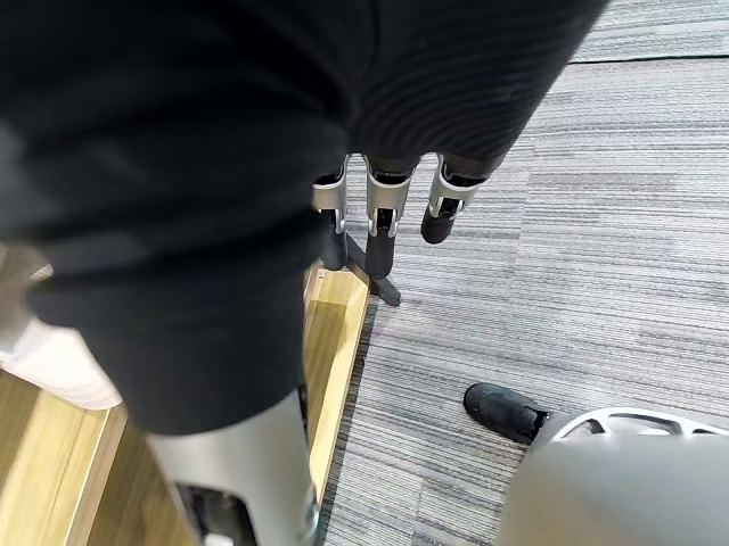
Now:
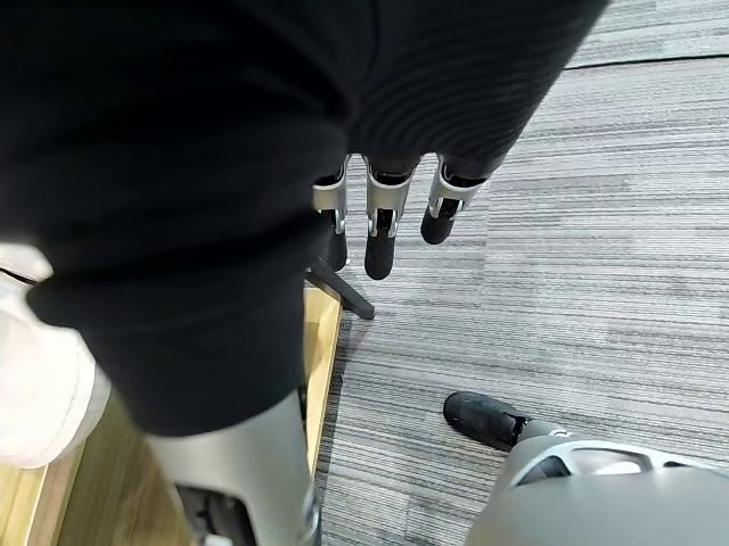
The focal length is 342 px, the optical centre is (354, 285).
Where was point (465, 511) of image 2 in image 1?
[477, 498]
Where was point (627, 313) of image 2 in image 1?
[660, 316]
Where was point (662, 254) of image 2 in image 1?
[703, 258]
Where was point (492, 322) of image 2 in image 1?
[520, 316]
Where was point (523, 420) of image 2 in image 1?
[544, 415]
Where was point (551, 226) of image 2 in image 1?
[589, 223]
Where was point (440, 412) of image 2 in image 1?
[460, 401]
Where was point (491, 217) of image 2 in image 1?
[527, 210]
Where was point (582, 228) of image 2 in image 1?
[621, 226]
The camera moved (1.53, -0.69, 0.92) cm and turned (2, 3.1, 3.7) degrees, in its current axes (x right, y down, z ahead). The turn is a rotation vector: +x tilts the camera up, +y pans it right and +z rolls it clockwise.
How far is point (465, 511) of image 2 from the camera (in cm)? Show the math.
In image 1: (477, 498)
Lens distortion: small
With the camera's turn undone = (477, 498) rotated by (-2, -3.1, -3.7) degrees = (473, 503)
Shift in x = 473 - 465 = 8 px, too small to triangulate
Depth ≈ 48.4 cm
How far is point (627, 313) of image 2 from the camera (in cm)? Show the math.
In image 1: (660, 316)
Lens distortion: small
With the camera's turn undone = (660, 316) rotated by (-2, -3.1, -3.7) degrees = (631, 308)
Shift in y = 308 - 313 = -5 px, too small to triangulate
Depth ≈ 48.9 cm
